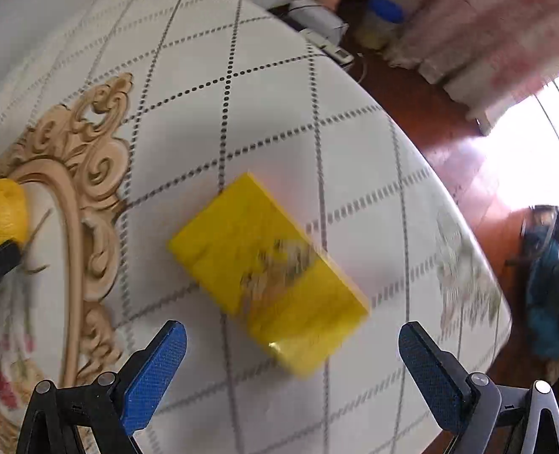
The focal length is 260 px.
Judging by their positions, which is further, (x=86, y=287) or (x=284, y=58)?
(x=284, y=58)

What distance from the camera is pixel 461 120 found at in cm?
75.9

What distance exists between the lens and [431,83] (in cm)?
75.3

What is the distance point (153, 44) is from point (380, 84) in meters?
0.775

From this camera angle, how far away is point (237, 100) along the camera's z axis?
6.39 inches

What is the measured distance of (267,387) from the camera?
139 millimetres

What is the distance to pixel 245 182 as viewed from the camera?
0.151 m

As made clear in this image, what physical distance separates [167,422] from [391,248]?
0.193 metres

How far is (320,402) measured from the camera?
14.1 cm

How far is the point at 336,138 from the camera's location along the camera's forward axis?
0.168 metres

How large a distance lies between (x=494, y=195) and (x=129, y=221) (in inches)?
42.79

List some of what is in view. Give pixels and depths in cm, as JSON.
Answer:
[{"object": "flat yellow box", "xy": [269, 275], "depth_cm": 14.5}]

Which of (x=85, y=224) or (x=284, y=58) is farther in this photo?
(x=284, y=58)

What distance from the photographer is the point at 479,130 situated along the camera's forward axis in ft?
2.531

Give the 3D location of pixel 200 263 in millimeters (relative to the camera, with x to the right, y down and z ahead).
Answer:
(-44, 20, 141)

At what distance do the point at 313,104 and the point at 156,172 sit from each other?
0.114 m

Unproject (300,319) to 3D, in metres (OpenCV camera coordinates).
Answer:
(0.012, 0.053, 0.144)

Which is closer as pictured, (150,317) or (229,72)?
(150,317)
